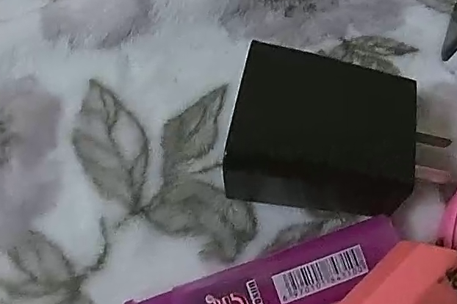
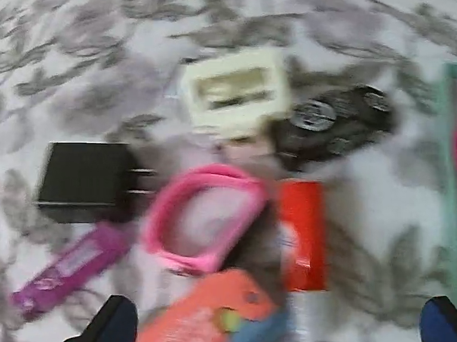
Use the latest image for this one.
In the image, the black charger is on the left.
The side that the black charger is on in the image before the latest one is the right.
